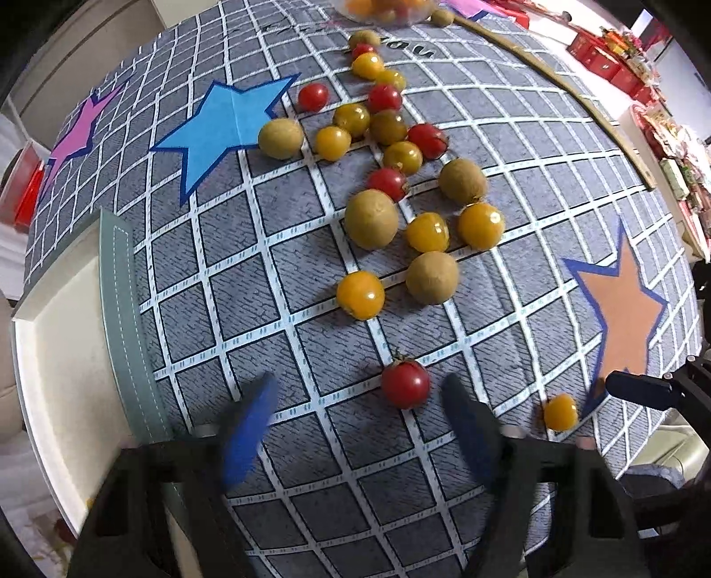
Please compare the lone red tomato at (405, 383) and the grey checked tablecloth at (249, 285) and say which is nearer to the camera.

The lone red tomato

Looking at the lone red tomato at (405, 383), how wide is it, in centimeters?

2.1cm

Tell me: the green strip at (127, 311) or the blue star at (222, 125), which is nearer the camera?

The green strip

